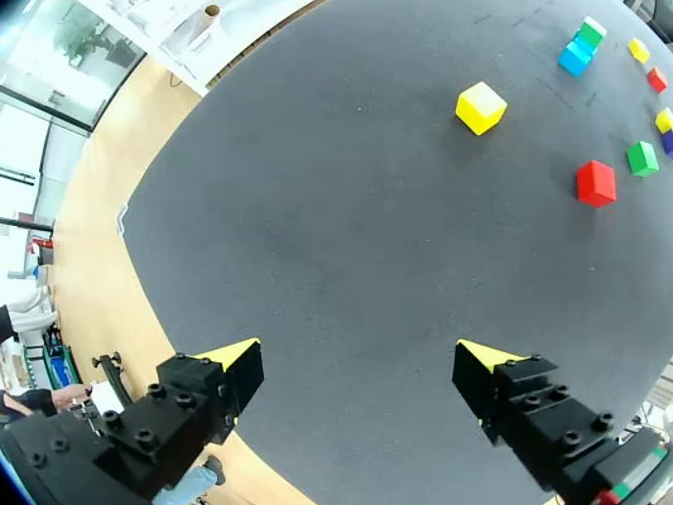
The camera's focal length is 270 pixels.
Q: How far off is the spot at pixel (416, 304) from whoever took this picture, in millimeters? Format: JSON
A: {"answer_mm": 194}
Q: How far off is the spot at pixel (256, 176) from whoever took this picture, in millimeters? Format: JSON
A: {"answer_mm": 238}
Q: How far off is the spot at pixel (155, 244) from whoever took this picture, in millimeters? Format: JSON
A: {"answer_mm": 272}
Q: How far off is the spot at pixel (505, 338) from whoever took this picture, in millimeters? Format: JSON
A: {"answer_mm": 173}
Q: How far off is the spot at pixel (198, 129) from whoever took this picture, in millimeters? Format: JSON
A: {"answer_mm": 268}
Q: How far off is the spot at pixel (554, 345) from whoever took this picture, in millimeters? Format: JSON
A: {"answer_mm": 159}
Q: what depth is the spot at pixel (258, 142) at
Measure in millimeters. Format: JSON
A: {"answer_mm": 242}
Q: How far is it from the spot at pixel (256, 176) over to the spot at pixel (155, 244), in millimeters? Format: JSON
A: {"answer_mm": 163}
